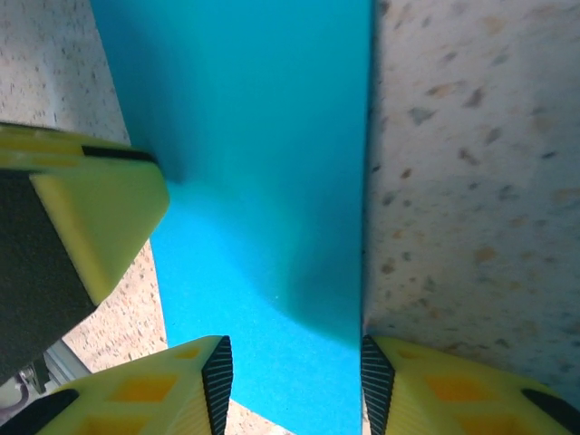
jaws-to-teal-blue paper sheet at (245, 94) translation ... left: 0.013 metres, up: 0.061 metres, forward: 0.028 metres
